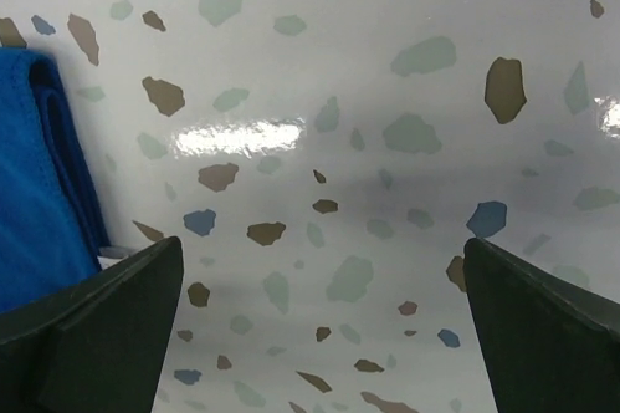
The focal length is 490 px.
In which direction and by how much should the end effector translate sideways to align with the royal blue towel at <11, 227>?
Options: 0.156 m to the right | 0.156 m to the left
0.156 m to the left
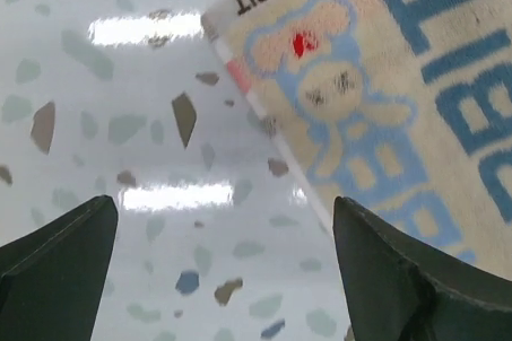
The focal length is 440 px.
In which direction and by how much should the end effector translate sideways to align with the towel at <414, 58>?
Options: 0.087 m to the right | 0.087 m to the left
0.087 m to the right
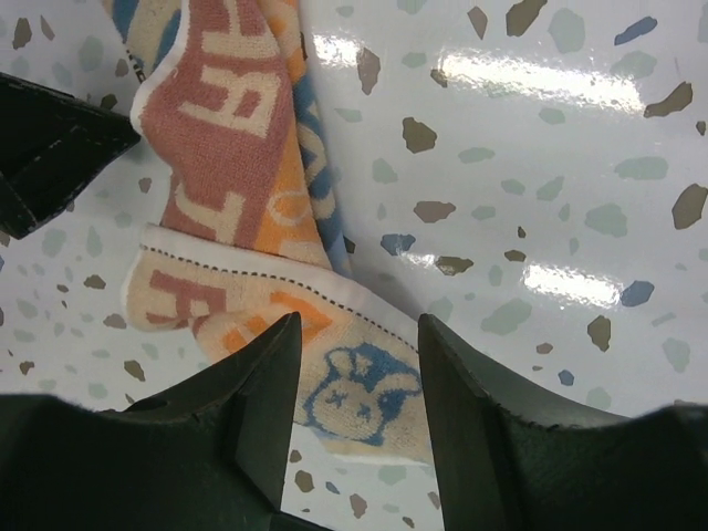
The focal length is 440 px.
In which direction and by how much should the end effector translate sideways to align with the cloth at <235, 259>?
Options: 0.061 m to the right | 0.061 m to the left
0.061 m to the left
